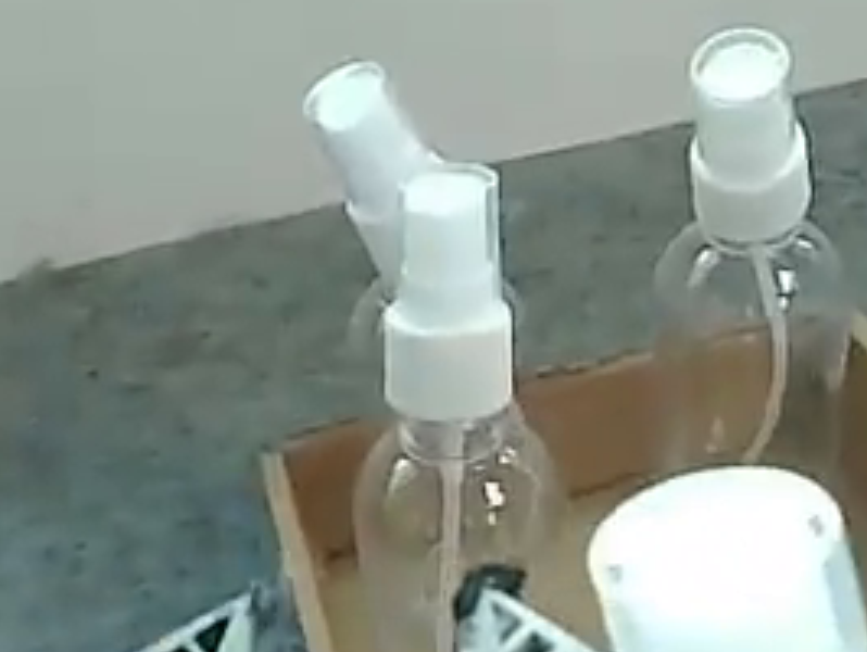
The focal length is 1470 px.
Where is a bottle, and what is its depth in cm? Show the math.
Position in the image: (457, 493)
Edges: (358, 472), (558, 503)
Apparent span = sqrt((558 - 358)**2 + (503 - 472)**2) = 202 px
Physical span ~ 3.9 cm
Distance = focal length * physical span / apparent span = 1470 * 3.9 / 202 = 28.4 cm
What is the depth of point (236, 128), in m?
0.50
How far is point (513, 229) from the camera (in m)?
0.49
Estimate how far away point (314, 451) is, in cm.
36.5
